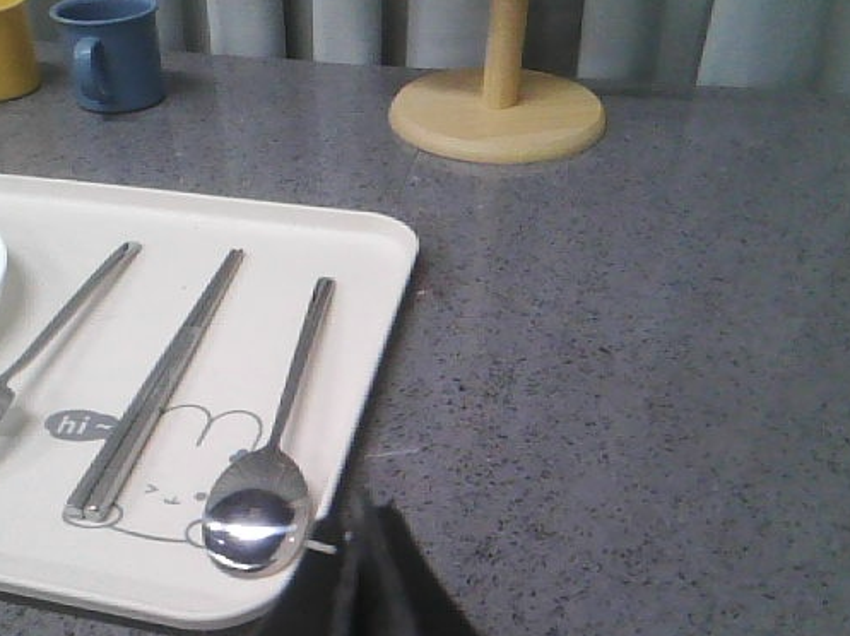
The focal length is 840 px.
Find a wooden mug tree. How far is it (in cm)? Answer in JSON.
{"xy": [500, 111], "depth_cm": 57.8}
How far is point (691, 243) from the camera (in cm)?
45.7
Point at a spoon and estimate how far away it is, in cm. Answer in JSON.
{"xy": [257, 513], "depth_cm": 29.8}
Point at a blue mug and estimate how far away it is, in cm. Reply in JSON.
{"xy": [108, 29], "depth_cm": 57.9}
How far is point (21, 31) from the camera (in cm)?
63.0
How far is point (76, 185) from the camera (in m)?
0.49
